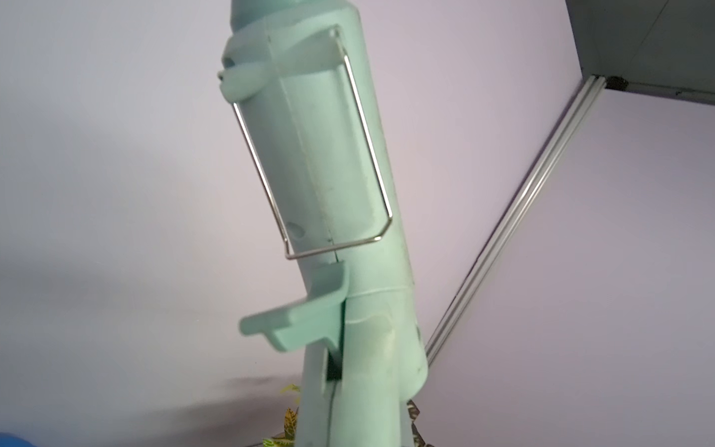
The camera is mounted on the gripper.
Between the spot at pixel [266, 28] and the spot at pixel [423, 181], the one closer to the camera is the spot at pixel [266, 28].
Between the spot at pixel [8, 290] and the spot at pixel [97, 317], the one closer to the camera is the spot at pixel [8, 290].
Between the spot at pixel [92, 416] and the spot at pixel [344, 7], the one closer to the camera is the spot at pixel [344, 7].
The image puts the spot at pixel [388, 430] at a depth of 76 mm.
